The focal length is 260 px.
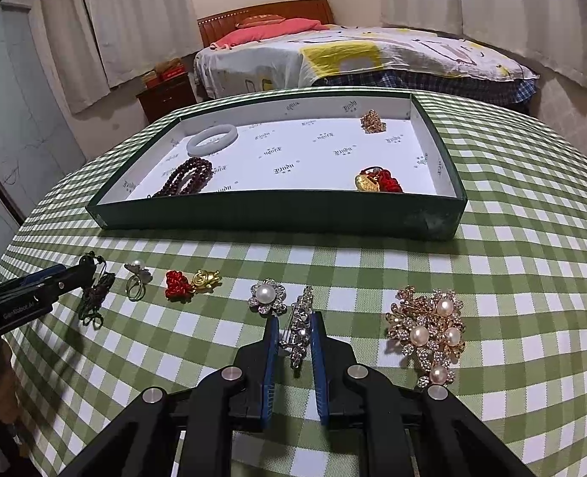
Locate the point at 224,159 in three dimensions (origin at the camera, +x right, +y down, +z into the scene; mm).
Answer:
(-76, -88, 273)

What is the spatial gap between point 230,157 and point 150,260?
144 mm

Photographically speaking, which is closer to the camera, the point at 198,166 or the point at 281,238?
the point at 281,238

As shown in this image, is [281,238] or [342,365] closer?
[342,365]

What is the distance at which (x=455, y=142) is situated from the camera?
0.777 ft

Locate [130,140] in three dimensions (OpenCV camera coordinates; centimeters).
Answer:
(-38.5, -24.1, 50.2)

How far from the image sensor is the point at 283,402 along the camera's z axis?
0.104 meters

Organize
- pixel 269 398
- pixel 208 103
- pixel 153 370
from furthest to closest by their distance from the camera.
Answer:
pixel 208 103 > pixel 153 370 > pixel 269 398

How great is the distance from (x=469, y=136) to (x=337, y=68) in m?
0.413

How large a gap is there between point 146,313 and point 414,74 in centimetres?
82.6

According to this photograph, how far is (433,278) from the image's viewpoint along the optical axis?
0.443 ft

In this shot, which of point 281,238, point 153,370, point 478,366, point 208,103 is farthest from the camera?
point 208,103

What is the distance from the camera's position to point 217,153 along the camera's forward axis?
28.9cm

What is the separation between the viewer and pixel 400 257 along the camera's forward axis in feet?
0.490

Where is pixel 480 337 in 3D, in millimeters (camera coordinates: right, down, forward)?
(99, 50, 104)

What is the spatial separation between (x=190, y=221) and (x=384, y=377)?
0.571 ft

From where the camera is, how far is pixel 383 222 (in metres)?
0.153

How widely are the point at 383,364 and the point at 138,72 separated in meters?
2.603

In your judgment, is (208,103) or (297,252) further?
(208,103)

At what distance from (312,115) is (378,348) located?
29.0 centimetres

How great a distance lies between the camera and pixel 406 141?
0.241 metres

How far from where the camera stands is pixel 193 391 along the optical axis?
6.6 cm

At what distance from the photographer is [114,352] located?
133 millimetres
